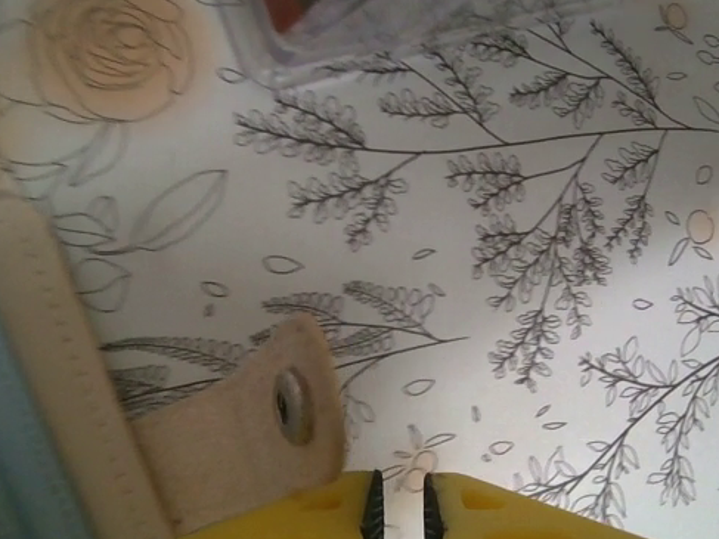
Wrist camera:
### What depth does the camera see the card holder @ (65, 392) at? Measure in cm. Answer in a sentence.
The card holder @ (65, 392) is at a depth of 10cm.

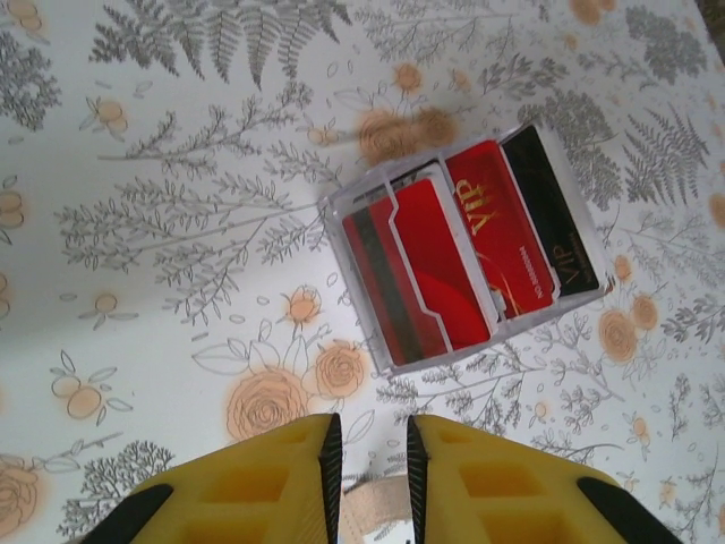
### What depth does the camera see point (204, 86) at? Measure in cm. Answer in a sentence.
Point (204, 86) is at a depth of 24cm.

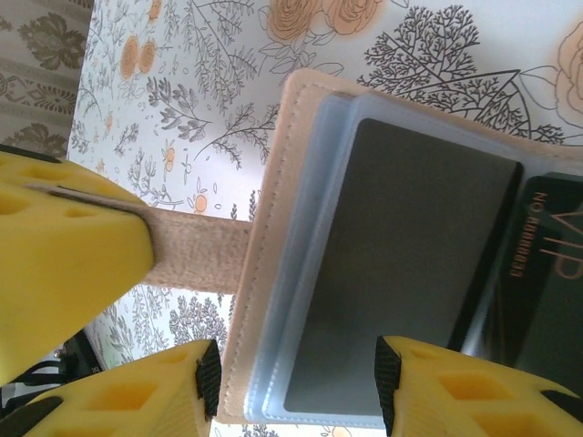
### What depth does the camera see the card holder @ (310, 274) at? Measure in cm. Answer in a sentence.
The card holder @ (310, 274) is at a depth of 9cm.

